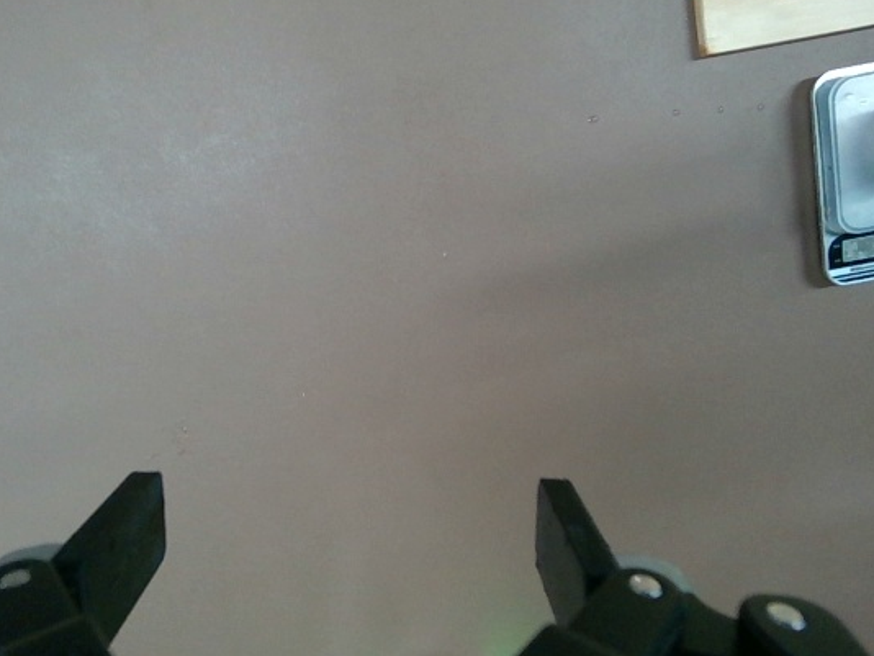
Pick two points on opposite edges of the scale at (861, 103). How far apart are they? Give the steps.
Actual size ≈ 20.2 cm
Edge pixels: (860, 66), (860, 282)
Apparent size = 282 − 66 = 216 px
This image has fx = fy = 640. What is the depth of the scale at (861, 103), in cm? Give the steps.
Depth = focal length × actual size / apparent size = 640 × 20.2 / 216 = 59.9 cm
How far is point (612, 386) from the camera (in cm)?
64.5
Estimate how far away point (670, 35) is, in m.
0.59
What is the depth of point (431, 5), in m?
0.58
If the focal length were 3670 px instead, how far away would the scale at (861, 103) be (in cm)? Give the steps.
Depth = focal length × actual size / apparent size = 3670 × 20.2 / 216 = 343.2 cm
